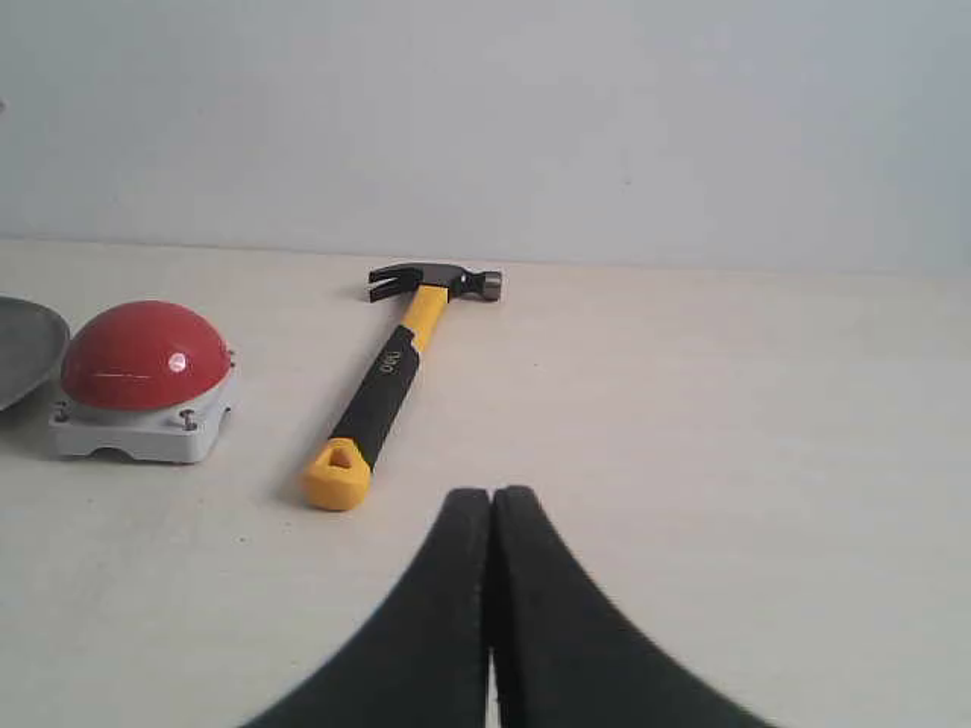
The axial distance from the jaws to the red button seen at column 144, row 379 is two hundred fifty millimetres.
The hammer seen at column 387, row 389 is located three hundred twenty-nine millimetres from the end effector's fingertips.
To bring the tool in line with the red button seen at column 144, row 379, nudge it left.
